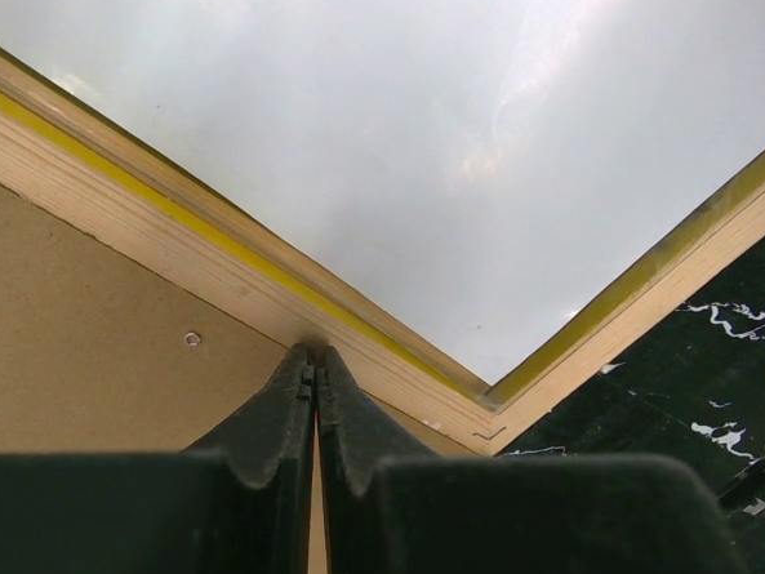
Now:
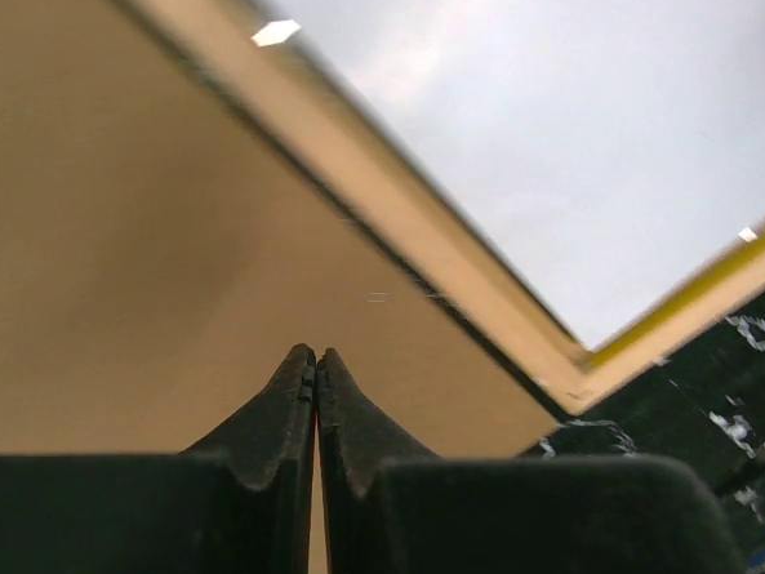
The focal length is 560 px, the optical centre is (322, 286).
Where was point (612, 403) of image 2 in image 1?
[550, 427]
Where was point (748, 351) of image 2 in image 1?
[726, 342]
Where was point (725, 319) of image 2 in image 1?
[687, 306]
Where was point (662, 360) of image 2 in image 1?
[608, 366]
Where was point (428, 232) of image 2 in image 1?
[210, 255]
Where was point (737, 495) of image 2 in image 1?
[746, 509]
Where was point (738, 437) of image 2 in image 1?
[733, 446]
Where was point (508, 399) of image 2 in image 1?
hidden
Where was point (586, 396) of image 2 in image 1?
[500, 434]
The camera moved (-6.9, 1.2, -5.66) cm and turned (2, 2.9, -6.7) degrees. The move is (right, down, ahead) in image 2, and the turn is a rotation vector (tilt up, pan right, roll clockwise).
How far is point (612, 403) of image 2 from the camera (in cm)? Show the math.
In image 1: (550, 427)
Lens distortion: small
With the camera's turn undone = (550, 427) rotated by (-2, -2.9, 6.7) degrees = (501, 469)
Disparity in x = 501 - 612 = -111 px
Pixels from centre = 501 - 322 = 179 px
Depth = (focal length · move right - pixels from centre · move ahead) / disparity = (560 · (-6.9) - 179 · (-5.66)) / (-111) = (-3864 - (-1013.14)) / (-111) = -2850.86 / (-111) = 25.7 cm
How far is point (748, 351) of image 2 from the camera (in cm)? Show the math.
In image 1: (726, 342)
Lens distortion: small
With the camera's turn undone = (726, 342) rotated by (-2, -2.9, 6.7) degrees = (676, 403)
Disparity in x = 676 - 748 = -72 px
Pixels from centre = 676 - 322 = 354 px
Depth = (focal length · move right - pixels from centre · move ahead) / disparity = (560 · (-6.9) - 354 · (-5.66)) / (-72) = (-3864 - (-2003.64)) / (-72) = -1860.36 / (-72) = 25.8 cm
